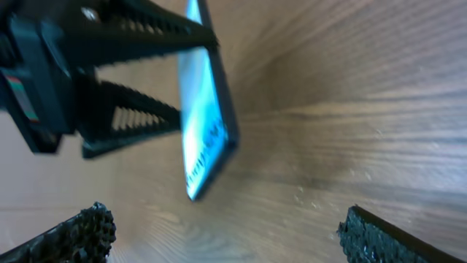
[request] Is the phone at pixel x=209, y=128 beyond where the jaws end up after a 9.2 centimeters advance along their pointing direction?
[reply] nope
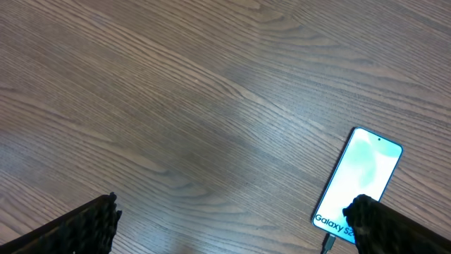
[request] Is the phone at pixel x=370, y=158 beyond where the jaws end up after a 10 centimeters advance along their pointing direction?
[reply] yep
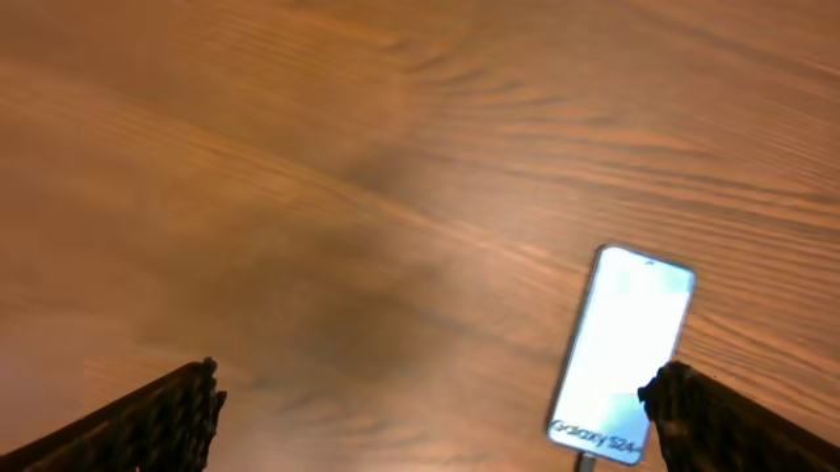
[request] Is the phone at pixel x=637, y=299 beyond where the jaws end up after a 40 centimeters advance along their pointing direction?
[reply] nope
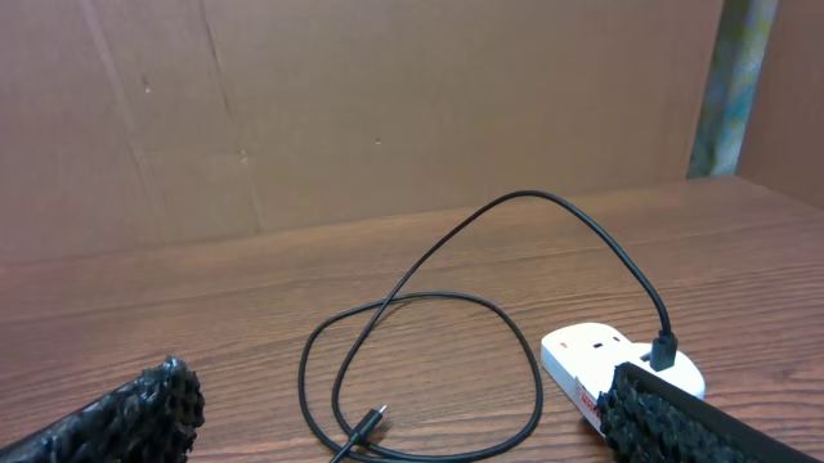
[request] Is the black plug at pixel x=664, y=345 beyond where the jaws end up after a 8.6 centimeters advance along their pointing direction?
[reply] yep
